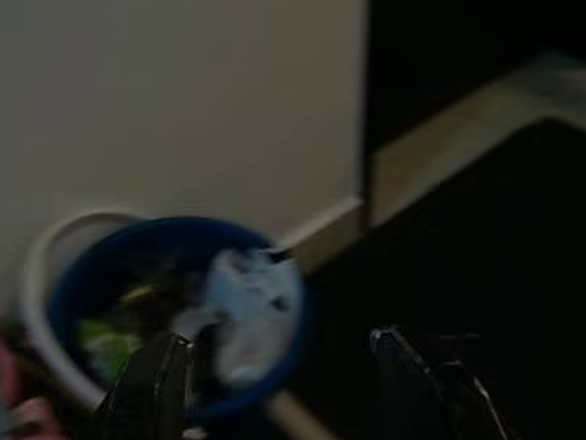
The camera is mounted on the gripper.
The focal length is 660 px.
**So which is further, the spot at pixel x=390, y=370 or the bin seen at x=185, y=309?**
The bin seen at x=185, y=309 lies farther out.

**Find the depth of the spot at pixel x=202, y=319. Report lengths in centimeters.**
74.5 cm, roughly.

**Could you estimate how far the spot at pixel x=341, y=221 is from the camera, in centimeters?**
115.9 cm or so.

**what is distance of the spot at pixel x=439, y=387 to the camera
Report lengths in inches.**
Looks like 3.4 in.

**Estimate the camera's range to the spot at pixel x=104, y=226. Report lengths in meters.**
Roughly 0.796 m from the viewpoint.

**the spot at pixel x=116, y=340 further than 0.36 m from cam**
Yes.

